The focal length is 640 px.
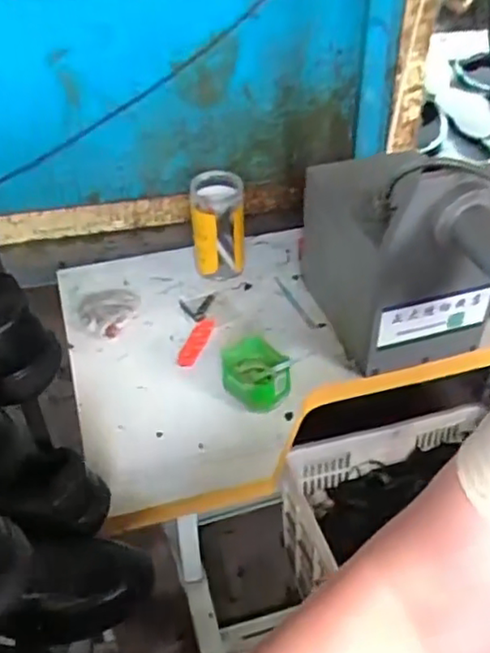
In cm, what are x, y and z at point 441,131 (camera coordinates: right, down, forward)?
(57.8, -57.2, 192.8)

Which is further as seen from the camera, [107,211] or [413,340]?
[107,211]

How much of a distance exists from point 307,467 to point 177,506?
0.75 m

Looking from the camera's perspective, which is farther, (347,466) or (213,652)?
(347,466)

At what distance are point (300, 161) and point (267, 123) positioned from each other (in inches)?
5.08

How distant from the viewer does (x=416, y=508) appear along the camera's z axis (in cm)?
36.0

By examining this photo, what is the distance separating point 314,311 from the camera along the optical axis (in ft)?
3.55

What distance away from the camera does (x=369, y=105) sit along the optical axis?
119.0 cm

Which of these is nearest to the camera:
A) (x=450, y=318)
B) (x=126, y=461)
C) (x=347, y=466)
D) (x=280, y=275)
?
(x=126, y=461)

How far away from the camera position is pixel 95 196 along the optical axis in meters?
1.35

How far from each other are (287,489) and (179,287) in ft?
1.92

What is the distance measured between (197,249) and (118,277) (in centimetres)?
16.1

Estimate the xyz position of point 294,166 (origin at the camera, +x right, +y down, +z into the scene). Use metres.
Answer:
(0.102, -0.331, 1.367)

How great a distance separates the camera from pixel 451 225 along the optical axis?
80.0 centimetres

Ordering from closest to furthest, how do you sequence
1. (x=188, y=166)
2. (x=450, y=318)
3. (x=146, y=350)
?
(x=450, y=318) → (x=146, y=350) → (x=188, y=166)

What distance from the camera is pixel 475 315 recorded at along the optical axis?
950 mm

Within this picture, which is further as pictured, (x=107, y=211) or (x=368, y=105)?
(x=107, y=211)

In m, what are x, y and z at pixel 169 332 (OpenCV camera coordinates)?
(-0.124, 0.012, 1.069)

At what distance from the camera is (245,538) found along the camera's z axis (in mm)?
1695

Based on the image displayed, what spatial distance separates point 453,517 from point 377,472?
4.178ft

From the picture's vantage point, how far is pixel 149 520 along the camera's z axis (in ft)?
2.65

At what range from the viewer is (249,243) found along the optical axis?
1.25 m

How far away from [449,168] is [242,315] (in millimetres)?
434
